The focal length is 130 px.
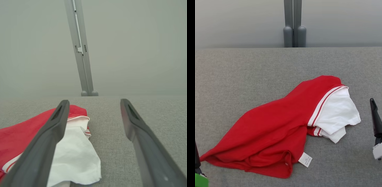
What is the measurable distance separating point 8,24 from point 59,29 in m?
0.305

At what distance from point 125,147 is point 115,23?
1.757 feet

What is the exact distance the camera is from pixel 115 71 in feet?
2.225

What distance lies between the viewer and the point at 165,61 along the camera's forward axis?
1.990ft

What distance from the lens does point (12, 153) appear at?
21.2 centimetres

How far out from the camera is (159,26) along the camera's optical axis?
0.547 m

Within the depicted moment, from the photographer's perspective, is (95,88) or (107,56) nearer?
(107,56)

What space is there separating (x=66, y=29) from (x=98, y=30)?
162 millimetres

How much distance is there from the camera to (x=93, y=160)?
0.198 meters

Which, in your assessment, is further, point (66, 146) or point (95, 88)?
point (95, 88)

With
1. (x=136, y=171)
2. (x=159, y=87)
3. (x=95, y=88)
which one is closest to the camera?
(x=136, y=171)

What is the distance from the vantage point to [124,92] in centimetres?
72.5

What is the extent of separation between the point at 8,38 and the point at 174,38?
0.868 metres

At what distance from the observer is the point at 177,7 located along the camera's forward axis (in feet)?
1.649

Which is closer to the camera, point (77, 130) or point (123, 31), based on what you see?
point (77, 130)

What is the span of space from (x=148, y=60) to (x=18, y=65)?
29.59 inches

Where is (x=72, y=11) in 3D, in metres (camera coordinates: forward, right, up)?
(0.590, -0.097, 0.383)

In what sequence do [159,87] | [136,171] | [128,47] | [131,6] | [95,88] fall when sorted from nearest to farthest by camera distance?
[136,171] < [131,6] < [128,47] < [159,87] < [95,88]

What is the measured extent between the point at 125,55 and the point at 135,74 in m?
0.111

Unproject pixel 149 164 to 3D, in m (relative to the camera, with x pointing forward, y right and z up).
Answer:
(0.061, 0.026, -0.034)

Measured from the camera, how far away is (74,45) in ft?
2.175

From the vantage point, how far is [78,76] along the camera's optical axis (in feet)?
2.426

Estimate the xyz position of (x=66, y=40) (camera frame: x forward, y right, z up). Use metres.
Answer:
(0.655, -0.140, 0.278)
